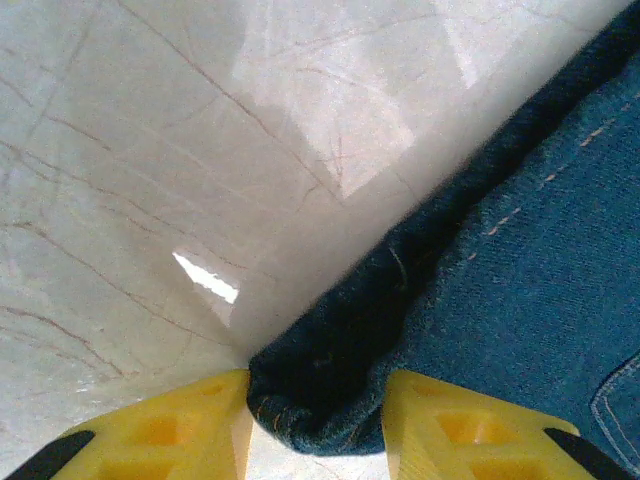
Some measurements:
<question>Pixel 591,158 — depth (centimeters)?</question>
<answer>Close to 9.5 centimeters.</answer>
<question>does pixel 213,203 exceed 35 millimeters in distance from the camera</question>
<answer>Yes.</answer>
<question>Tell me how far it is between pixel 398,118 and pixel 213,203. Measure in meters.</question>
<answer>Straight line: 0.036 meters.</answer>
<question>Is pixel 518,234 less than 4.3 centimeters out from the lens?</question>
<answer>No.</answer>
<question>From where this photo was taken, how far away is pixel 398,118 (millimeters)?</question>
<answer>I'd estimate 70 millimeters.</answer>
